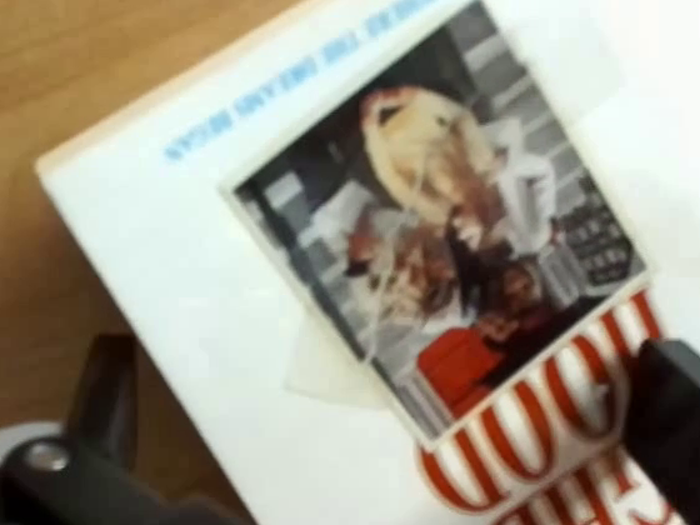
Question: Give a pixel on the white paperback book, and its distance along the optical axis in inches.
Answer: (173,280), 5.3 inches

Question: Farther one, the surface at (91,301) or the surface at (413,25)?
Answer: the surface at (91,301)

Question: What is the depth value of the surface at (134,224) (inches)?
Answer: 5.2 inches

